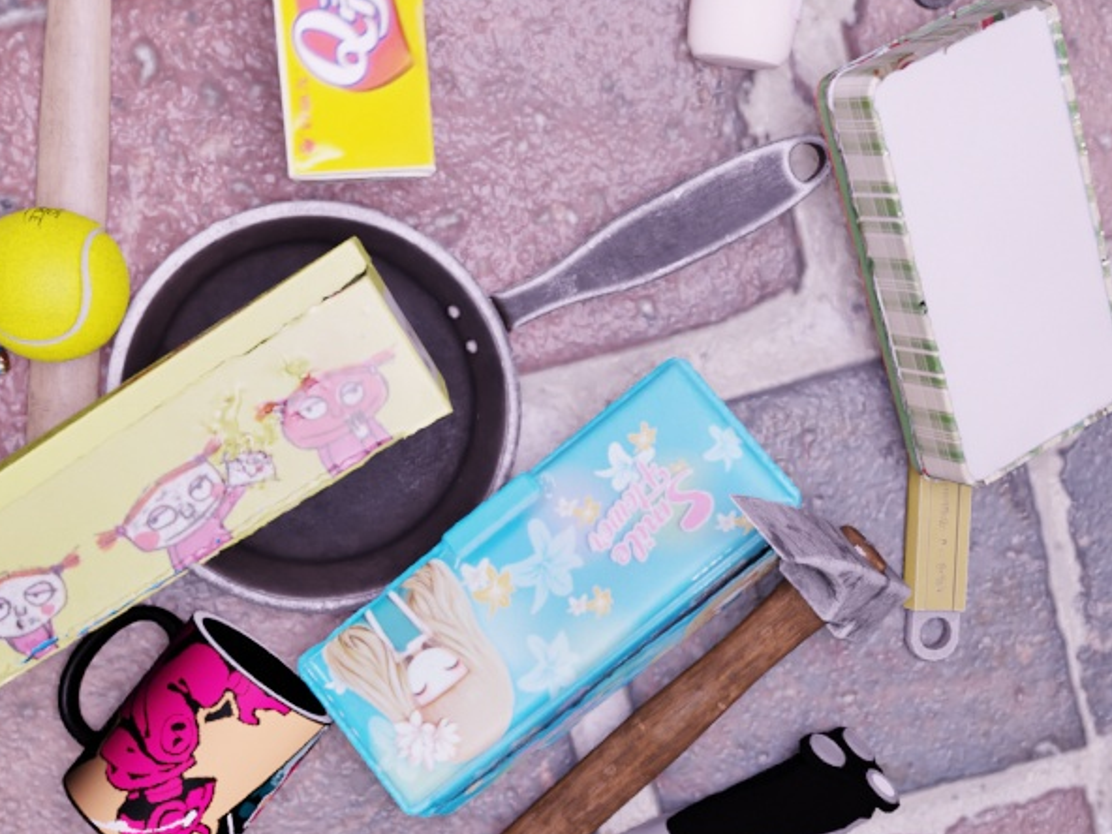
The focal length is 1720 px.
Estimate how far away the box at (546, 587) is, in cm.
82.4
